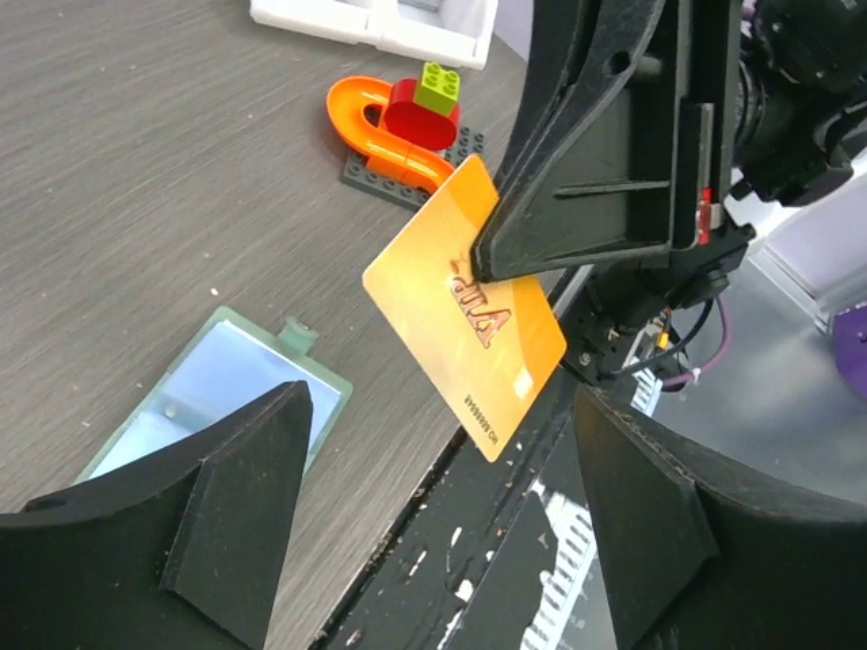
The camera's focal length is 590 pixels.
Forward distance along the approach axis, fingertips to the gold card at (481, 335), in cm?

About 2.9 centimetres.

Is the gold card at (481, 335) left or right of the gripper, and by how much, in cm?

1.2 centimetres to the right.

